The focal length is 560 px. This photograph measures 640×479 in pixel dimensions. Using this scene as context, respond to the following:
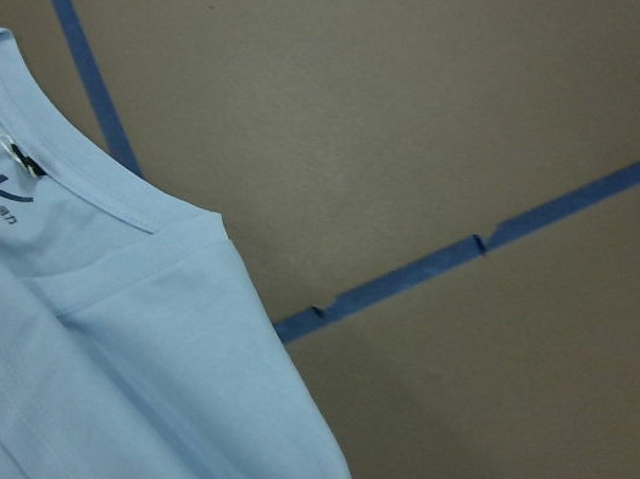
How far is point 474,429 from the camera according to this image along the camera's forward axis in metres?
0.216

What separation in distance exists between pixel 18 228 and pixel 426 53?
0.717 feet

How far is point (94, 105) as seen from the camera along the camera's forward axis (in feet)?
0.913

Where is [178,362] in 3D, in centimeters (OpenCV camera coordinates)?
(-5.4, 4.7, 21.2)

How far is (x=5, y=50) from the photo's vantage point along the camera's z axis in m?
0.289

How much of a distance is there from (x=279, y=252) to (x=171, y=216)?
0.050 meters

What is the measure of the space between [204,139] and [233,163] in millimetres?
21

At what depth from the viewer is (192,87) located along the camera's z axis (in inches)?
11.24

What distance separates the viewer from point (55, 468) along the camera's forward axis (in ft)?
0.644

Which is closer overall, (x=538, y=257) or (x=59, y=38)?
(x=538, y=257)

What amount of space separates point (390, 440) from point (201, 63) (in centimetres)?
20.5

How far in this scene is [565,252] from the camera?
9.87 inches

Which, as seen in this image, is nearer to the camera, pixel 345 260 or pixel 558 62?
pixel 345 260

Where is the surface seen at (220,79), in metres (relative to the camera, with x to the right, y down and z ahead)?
(-0.051, -0.082, 0.289)

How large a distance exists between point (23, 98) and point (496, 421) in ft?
0.863

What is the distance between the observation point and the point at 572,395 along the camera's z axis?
22.3 centimetres

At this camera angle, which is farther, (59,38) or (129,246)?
(59,38)

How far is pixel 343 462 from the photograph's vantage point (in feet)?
0.581

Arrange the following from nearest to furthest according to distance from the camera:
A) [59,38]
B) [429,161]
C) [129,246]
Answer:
[129,246] < [429,161] < [59,38]

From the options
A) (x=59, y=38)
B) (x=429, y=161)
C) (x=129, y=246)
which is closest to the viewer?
(x=129, y=246)

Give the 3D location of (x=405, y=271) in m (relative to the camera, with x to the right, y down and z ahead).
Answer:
(0.037, 0.014, 0.244)

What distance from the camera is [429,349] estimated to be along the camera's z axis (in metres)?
0.229

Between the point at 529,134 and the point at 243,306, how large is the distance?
0.541 feet
